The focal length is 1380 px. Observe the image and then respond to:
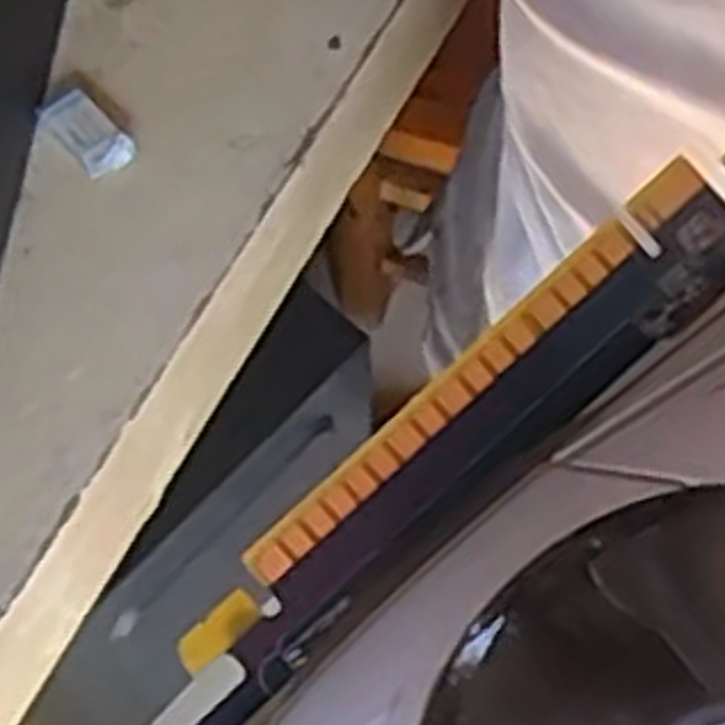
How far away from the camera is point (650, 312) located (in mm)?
194

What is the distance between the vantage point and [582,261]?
19.4 centimetres

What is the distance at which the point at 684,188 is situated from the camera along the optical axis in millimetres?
194

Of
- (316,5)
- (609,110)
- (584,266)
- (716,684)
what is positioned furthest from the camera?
(316,5)

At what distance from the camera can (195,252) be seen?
1.859 ft

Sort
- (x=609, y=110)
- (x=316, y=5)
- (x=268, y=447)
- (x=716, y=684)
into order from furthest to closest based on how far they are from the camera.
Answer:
(x=268, y=447) → (x=316, y=5) → (x=609, y=110) → (x=716, y=684)

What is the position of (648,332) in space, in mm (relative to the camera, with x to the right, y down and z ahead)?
(40, -4, 194)

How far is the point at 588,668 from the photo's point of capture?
16.5cm

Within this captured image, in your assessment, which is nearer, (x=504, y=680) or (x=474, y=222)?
(x=504, y=680)

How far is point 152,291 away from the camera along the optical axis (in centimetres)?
55.7

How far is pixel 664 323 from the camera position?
19.4 centimetres

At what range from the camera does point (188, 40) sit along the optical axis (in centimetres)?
61.6

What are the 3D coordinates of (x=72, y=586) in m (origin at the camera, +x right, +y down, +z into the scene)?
(-0.115, 0.088, 0.553)

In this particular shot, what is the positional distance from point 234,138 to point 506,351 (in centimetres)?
41.6

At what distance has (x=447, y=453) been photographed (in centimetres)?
19.4

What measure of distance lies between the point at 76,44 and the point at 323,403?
19.04 inches

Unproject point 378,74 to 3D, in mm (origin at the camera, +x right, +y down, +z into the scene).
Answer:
(7, -131, 626)

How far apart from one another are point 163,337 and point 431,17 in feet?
0.736

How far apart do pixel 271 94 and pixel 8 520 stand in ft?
0.706

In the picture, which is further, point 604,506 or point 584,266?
point 584,266

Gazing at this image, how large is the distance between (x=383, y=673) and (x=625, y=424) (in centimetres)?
4.1

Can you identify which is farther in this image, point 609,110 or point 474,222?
point 474,222

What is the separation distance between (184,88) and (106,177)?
0.057 meters
